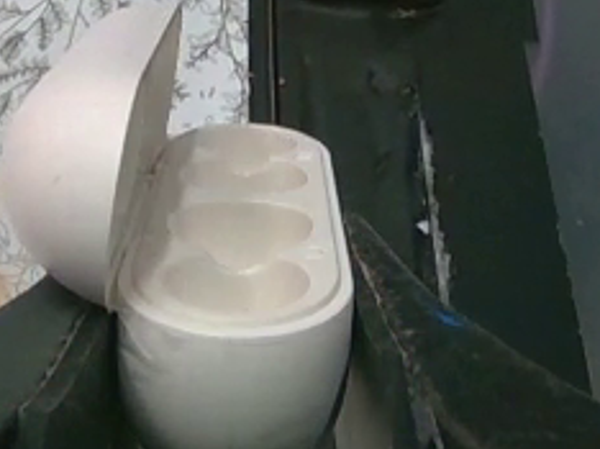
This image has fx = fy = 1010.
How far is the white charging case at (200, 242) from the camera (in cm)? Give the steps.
Actual span ≈ 4.8 cm
Edge pixels: (80, 39), (319, 443)
Span in the image = √((319 - 80)² + (443 - 39)²) = 469 px
Distance from the camera = focal length · actual span / span in the image = 1010 · 4.8 / 469 = 10.3 cm
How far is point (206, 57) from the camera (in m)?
0.439
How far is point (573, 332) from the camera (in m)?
0.397
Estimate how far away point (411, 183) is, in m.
0.422
